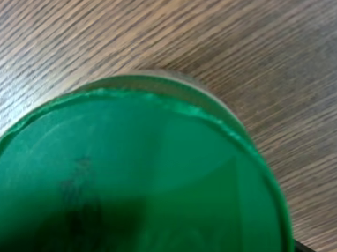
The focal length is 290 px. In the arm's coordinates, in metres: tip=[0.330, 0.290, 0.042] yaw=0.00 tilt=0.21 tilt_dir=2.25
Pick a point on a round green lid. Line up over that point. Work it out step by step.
Round green lid: pixel (129, 187)
Going straight down, the gripper lands at: (142, 247)
Error right in the image ≈ 0.000 m
Error up in the image ≈ 0.032 m
Image right, in the arm's axes = (cos(yaw), sin(yaw)) = (cos(0.00), sin(0.00)) = (1.000, 0.000)
Image up, in the arm's axes = (-sin(yaw), cos(yaw)) = (0.000, 1.000)
Move = error right × image right + error up × image up = 0.000 × (1.000, 0.000) + 0.032 × (0.000, 1.000) = (0.000, 0.032) m
New position = tip + move = (0.330, 0.290) + (0.000, 0.032) = (0.330, 0.322) m
Length of the move = √(0.000² + 0.032²) = 0.032 m
Lined up before moving (within 0.02 m)? 0.032 ≥ 0.02, so no
